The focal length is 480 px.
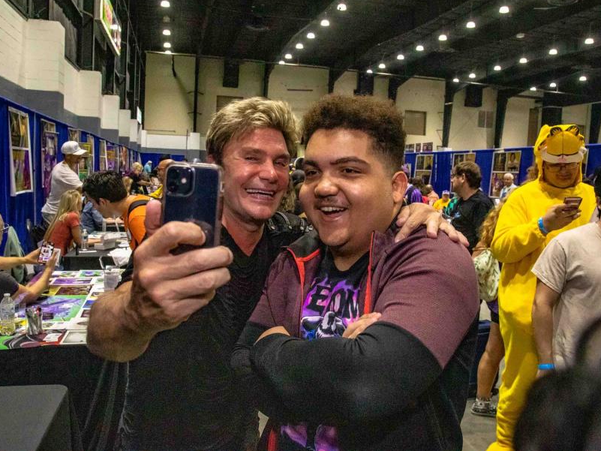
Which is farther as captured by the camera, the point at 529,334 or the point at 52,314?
the point at 52,314

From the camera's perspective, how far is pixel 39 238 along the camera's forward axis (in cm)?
631

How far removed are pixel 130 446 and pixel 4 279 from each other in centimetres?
238

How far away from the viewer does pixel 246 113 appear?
1.74m

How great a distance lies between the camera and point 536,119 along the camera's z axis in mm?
25079

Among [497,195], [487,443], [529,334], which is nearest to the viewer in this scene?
[529,334]

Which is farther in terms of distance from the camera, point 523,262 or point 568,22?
point 568,22

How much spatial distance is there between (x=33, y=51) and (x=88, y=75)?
3086 millimetres

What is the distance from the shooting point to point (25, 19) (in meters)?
7.39

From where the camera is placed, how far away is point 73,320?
11.0 feet

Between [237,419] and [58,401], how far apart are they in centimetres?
64

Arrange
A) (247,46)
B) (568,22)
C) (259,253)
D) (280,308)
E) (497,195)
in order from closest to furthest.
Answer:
(280,308), (259,253), (497,195), (568,22), (247,46)

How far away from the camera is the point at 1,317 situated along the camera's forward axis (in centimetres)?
313

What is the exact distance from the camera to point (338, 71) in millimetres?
22248

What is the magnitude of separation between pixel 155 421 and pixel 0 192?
4714 mm

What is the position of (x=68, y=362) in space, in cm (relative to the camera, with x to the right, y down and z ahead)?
(-144, 85, 301)

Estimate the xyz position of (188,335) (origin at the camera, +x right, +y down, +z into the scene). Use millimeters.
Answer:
(-356, 352, 1533)

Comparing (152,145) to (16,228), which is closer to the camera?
(16,228)

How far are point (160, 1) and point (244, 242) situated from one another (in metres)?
16.4

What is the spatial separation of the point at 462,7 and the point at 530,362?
1443 centimetres

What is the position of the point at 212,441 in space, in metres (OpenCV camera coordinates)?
(-0.28, 0.69, 1.54)

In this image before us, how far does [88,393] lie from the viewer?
3099 millimetres

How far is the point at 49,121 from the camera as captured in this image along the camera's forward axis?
6860 mm
